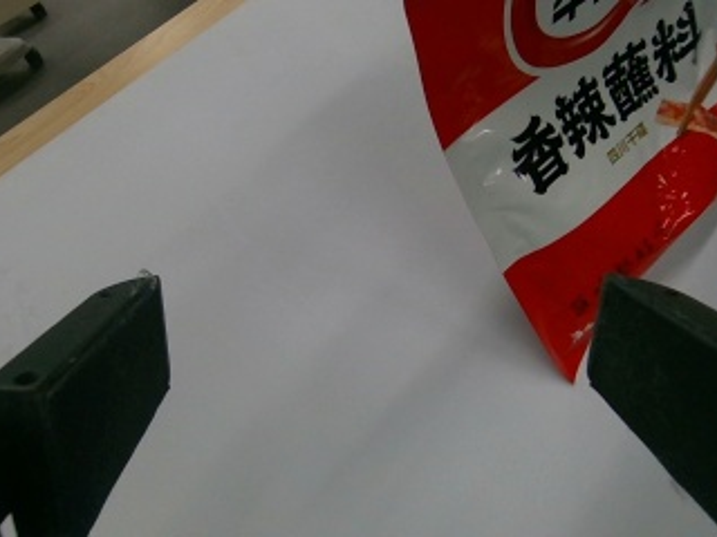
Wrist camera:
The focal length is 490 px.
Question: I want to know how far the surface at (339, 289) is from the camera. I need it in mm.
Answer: I'd say 264 mm.

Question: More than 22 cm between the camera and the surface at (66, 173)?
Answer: yes

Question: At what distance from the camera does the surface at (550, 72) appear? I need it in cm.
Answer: I'd estimate 18.6 cm.

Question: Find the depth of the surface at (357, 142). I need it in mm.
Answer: Close to 323 mm.

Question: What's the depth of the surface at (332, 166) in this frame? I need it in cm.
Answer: Maybe 31.3 cm.

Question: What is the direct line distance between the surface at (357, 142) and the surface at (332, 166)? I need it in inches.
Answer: Approximately 1.0 in.

